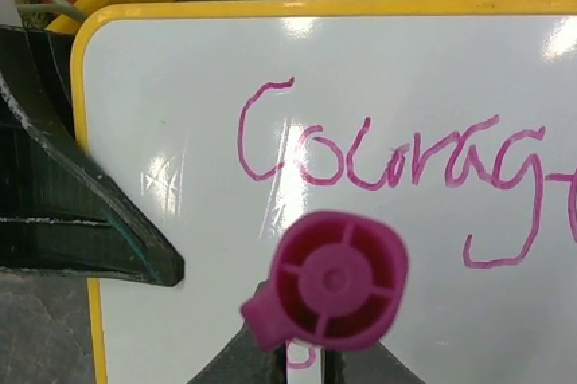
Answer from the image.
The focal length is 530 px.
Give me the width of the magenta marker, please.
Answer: about 18 millimeters
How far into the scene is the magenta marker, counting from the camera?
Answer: about 68 millimeters
